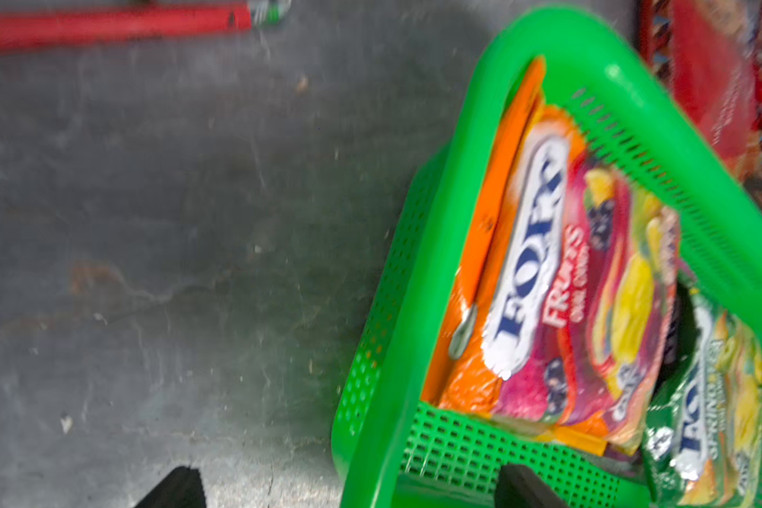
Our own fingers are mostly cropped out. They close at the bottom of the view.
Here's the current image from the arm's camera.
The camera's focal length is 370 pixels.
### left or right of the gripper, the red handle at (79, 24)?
left

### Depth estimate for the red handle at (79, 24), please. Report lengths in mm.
155

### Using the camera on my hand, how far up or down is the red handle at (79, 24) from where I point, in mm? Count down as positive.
-108

